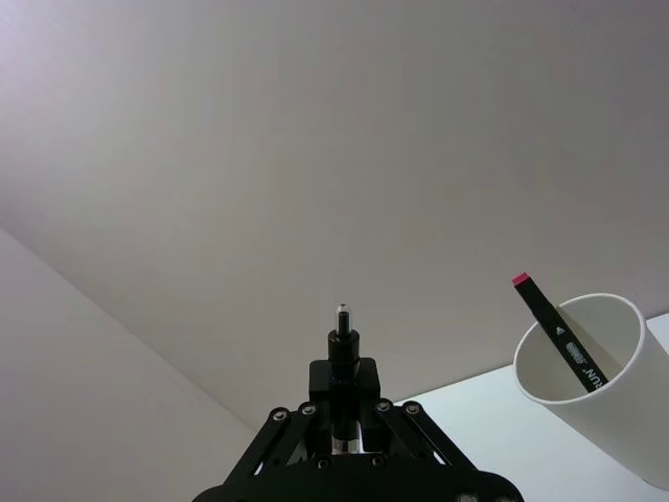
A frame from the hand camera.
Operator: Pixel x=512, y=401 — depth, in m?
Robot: The camera is 0.433 m from pixel x=512, y=401.
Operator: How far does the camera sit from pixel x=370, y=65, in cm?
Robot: It's about 33.5 cm away.
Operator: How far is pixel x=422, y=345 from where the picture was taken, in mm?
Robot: I'd estimate 516 mm.
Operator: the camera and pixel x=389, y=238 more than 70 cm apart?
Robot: No
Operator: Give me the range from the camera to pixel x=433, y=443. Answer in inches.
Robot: Looks like 5.0 in.
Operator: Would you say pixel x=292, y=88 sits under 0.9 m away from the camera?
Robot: Yes
